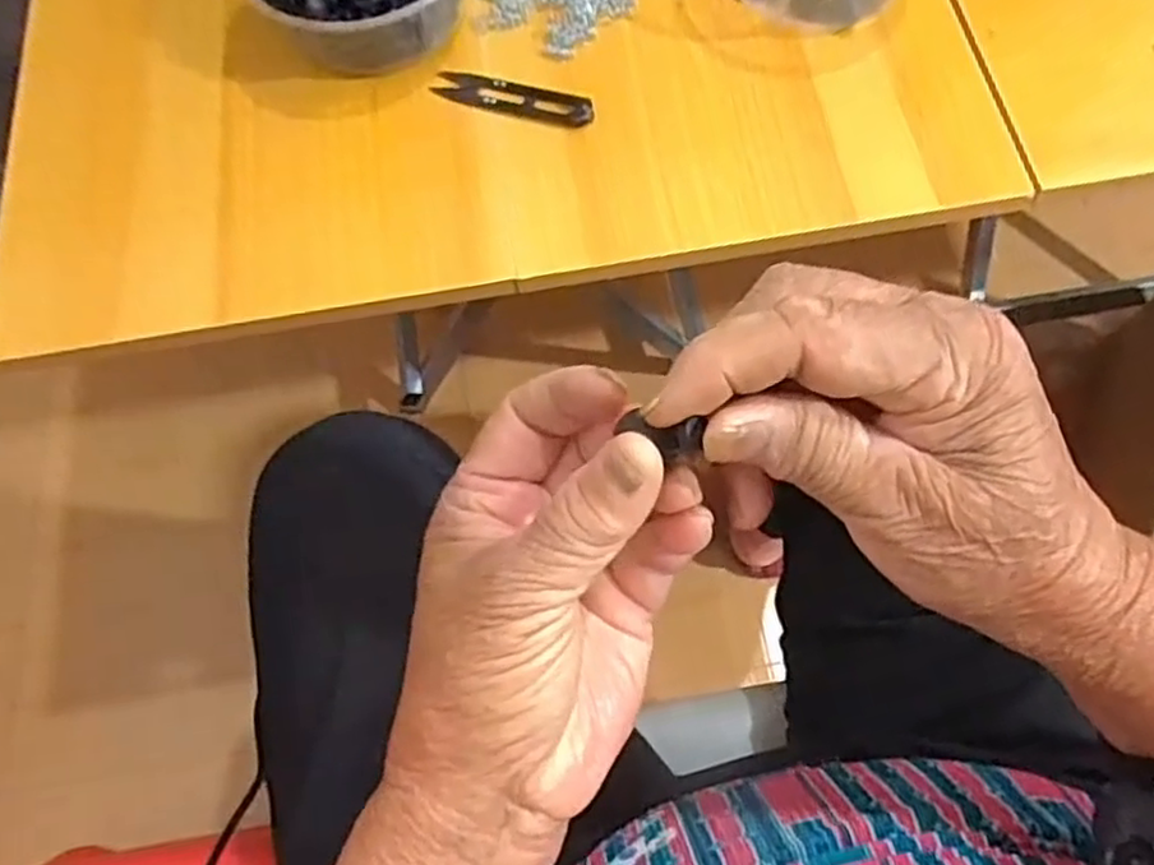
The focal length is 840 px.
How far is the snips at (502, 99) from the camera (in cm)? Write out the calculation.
Opposite edges: (435, 84), (595, 118)
Real size: about 10.0 cm
Size in the image = sqrt((595 - 435)^2 + (118 - 84)^2) = 164 px
Distance from the camera = focal length * real size / size in the image = 840 * 10.0 / 164 = 51.2 cm
